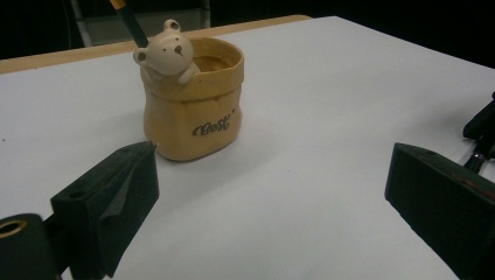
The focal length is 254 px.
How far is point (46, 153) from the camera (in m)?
0.207
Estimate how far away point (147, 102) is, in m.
0.193
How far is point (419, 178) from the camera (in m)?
0.076
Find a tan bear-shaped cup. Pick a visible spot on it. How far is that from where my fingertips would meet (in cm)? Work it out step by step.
Where the fingertips would meet: at (269, 157), depth: about 11.4 cm
Tan bear-shaped cup: at (193, 99), depth: about 17.5 cm
Ahead = object depth - fingertip depth = 17.5 - 11.4 = 6.1 cm
Right of the fingertips: about -4.8 cm
Down from the fingertips: about -3.5 cm
Total distance = sqrt(ahead^2 + right^2 + down^2) = sqrt(6.1^2 + (-4.8)^2 + (-3.5)^2) = 8.5 cm
